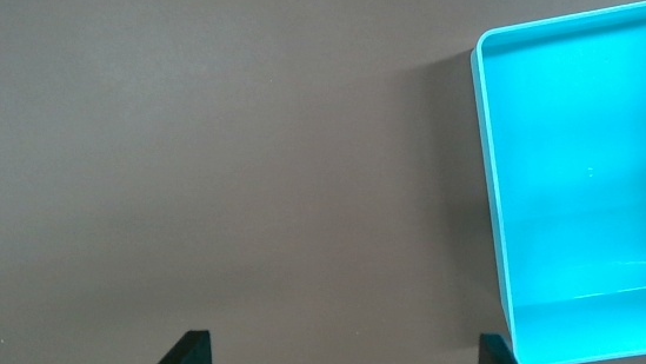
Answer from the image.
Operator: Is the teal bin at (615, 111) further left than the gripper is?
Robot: no
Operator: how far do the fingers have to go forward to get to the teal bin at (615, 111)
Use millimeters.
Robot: 325 millimeters
